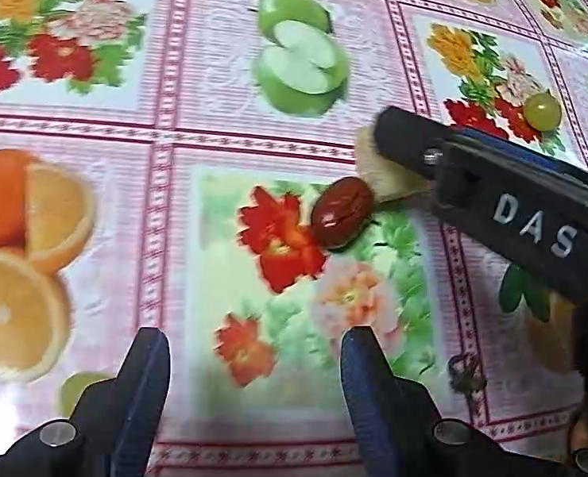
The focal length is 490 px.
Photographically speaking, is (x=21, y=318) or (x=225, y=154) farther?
(x=225, y=154)

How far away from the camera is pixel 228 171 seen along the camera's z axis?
0.621 ft

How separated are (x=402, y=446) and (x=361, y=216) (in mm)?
113

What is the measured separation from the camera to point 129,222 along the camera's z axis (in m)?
0.169

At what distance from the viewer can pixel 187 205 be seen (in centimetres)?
17.8

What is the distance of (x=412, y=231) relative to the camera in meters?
0.200

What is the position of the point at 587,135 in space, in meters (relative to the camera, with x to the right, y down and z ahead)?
(0.191, -0.063, 0.271)

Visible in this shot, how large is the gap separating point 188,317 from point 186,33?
13.5 centimetres

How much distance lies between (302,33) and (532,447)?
0.220m

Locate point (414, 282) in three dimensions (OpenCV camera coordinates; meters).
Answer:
(0.048, 0.017, 0.190)

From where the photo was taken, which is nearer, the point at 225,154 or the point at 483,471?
the point at 483,471

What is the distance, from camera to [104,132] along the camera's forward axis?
181 millimetres

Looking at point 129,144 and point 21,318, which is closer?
point 21,318

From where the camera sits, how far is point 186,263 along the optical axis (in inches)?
6.62

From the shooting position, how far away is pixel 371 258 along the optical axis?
18.9 centimetres

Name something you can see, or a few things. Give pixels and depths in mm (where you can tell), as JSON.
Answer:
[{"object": "green grape", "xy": [76, 390]}, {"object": "dark red date", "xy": [342, 205], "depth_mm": 179}]

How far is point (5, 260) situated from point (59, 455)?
0.342ft

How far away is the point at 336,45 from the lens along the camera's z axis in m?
0.235
